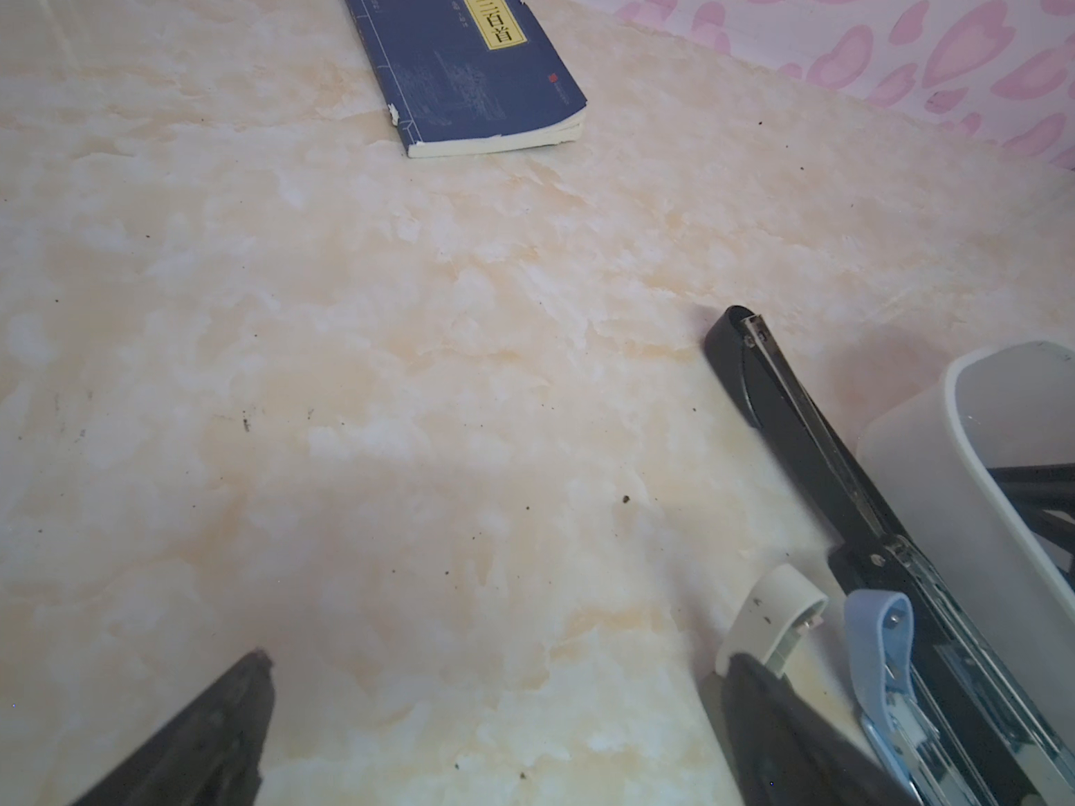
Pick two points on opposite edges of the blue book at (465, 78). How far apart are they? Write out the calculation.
Actual span ≈ 13.3 cm
Endpoints: (378, 78), (573, 78)
Apparent span = 573 − 378 = 195 px
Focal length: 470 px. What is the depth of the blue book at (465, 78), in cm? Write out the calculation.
Depth = focal length × actual span / apparent span = 470 × 13.3 / 195 = 32.1 cm
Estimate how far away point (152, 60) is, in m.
0.273
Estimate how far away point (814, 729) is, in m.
0.070
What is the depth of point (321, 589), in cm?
18.6
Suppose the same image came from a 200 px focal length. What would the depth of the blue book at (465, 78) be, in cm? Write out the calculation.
Depth = focal length × actual span / apparent span = 200 × 13.3 / 195 = 13.6 cm
